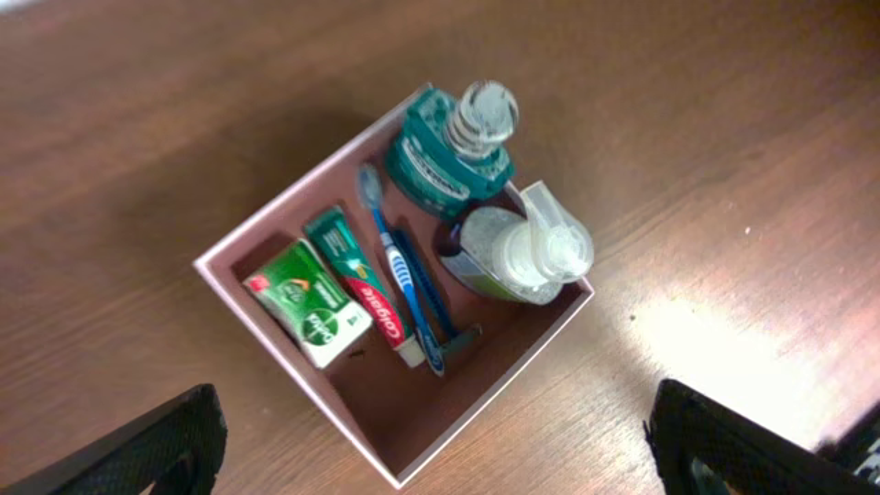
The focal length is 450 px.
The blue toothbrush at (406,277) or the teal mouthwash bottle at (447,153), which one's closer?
The teal mouthwash bottle, it seems.
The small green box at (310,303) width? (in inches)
roughly 2.0 inches
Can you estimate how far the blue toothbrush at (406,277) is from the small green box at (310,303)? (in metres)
About 0.083 metres apart.
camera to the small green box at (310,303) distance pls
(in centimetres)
The camera is 33.8 centimetres from the small green box at (310,303).
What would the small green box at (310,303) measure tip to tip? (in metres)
I make the small green box at (310,303) about 0.091 metres.
